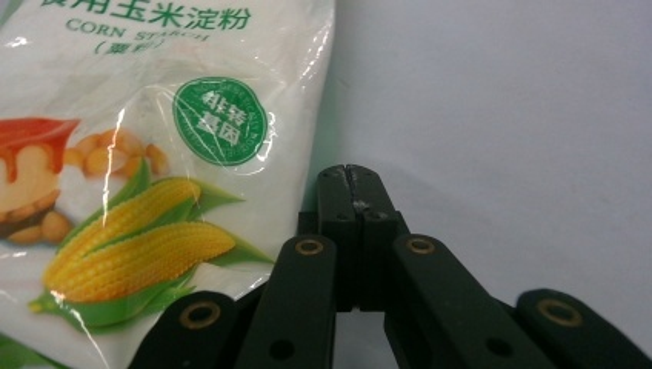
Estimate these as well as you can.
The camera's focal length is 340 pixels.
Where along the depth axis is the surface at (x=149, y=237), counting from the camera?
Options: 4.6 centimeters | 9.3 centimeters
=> 9.3 centimeters
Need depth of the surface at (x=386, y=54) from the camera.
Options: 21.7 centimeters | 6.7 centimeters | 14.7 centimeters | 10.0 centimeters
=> 14.7 centimeters
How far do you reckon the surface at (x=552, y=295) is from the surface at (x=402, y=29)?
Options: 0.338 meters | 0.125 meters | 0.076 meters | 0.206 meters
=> 0.125 meters
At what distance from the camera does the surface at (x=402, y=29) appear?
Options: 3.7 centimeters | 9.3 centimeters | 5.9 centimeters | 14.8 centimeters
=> 14.8 centimeters
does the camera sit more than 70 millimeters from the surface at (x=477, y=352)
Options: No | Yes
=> No
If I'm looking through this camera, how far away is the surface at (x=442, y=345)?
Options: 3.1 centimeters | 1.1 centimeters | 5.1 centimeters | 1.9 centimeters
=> 5.1 centimeters
